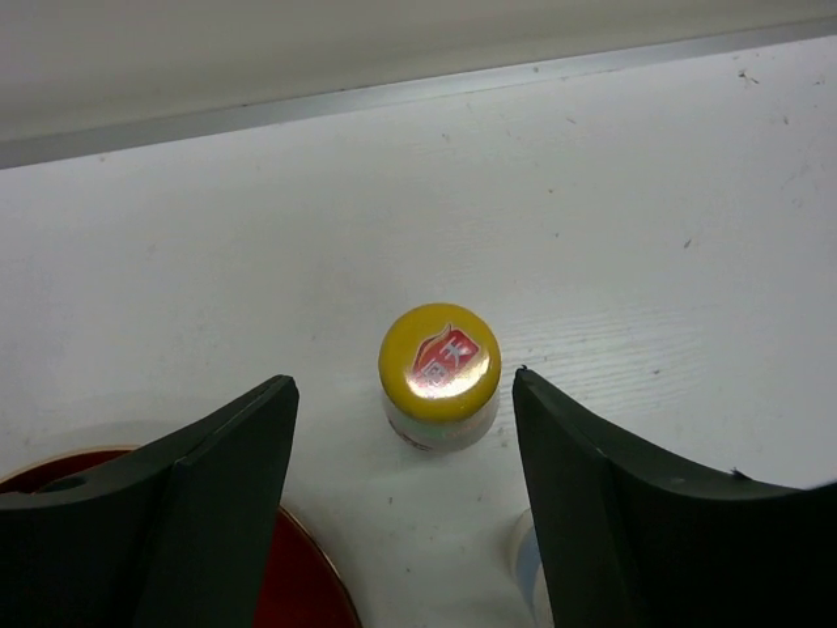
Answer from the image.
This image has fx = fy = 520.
I need to move sideways to line up with the jar at x=440, y=349, and the move is 10 mm right.
In this image, the depth of the jar at x=440, y=349 is roughly 138 mm.
